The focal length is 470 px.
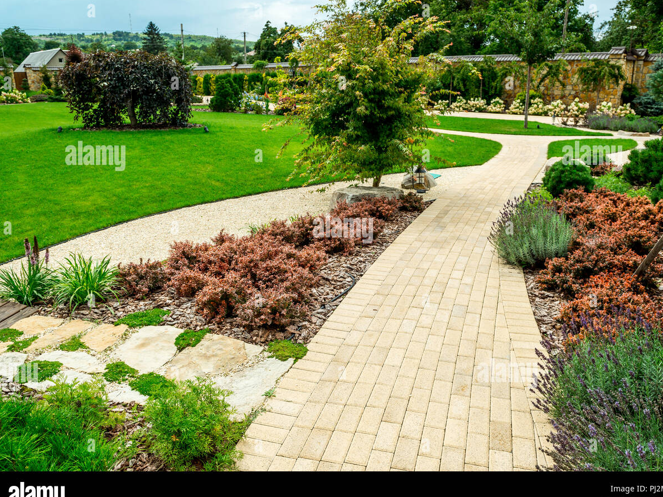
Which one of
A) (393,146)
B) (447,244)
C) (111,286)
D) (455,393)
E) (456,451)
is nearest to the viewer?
(456,451)

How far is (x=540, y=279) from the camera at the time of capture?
18.2ft

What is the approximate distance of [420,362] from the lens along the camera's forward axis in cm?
402

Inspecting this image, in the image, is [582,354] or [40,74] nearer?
[582,354]

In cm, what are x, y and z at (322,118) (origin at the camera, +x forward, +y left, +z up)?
(909, 18, 251)

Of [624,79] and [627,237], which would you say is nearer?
[627,237]

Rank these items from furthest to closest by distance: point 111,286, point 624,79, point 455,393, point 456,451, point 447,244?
point 624,79 > point 447,244 > point 111,286 > point 455,393 > point 456,451

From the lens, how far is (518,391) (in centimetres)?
360

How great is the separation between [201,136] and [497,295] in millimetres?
12543

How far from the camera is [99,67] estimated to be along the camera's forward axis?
52.8 ft

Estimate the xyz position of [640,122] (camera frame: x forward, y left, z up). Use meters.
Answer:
(19.92, -13.37, 5.43)

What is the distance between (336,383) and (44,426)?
2.01 metres

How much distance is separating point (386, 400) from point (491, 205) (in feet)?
22.4

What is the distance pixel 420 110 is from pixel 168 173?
6.33 metres

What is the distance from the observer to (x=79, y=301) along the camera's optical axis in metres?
5.22

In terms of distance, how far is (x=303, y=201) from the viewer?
10.3m

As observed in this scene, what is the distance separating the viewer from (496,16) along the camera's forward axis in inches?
778

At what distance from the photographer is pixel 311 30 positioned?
9051mm

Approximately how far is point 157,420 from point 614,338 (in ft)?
11.0

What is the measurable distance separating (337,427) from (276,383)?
771 millimetres

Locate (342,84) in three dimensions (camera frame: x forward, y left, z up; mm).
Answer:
(8576, -197, 3000)

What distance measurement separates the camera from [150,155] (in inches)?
510
